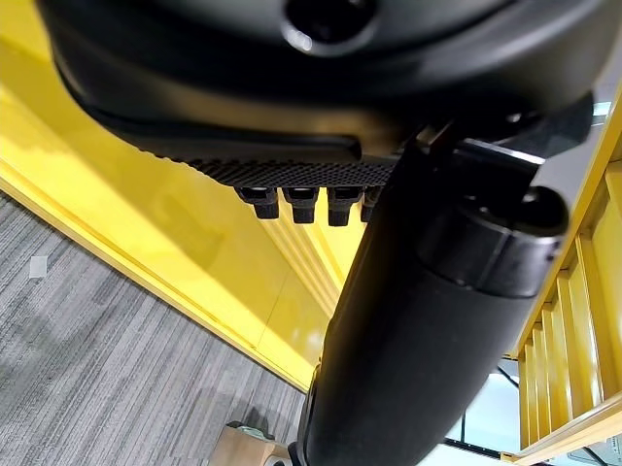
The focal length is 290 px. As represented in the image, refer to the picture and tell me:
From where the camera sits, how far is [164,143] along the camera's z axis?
0.072 meters

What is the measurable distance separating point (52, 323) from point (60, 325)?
0.046 ft

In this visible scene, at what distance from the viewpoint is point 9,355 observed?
0.554 meters

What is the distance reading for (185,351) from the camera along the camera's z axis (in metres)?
0.833

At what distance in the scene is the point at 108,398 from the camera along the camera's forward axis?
68.7 cm

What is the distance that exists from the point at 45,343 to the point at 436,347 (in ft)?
2.673

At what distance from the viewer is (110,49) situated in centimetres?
4.7

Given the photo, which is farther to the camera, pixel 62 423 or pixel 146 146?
pixel 62 423

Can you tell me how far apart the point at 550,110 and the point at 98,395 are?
90.8 cm

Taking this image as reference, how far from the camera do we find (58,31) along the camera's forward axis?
4.2 cm

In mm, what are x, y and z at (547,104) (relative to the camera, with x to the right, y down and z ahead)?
(44, -28, 58)

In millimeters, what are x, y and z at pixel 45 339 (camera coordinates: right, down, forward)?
(-569, 190, 598)

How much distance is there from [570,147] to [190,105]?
8.2 cm

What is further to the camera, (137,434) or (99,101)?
(137,434)

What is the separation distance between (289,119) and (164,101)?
0.025 m

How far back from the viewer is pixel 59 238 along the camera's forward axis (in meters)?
0.603

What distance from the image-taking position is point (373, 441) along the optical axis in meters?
0.084

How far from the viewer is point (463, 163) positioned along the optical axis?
5.5 centimetres

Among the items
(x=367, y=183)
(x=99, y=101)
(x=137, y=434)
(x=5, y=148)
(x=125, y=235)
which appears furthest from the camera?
(x=137, y=434)

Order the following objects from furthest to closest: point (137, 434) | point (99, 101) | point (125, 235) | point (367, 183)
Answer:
point (137, 434) → point (125, 235) → point (367, 183) → point (99, 101)

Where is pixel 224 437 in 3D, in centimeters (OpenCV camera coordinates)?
(-31.8, 60.6, 93.6)

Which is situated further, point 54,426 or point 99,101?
point 54,426

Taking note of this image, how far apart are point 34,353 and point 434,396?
803mm
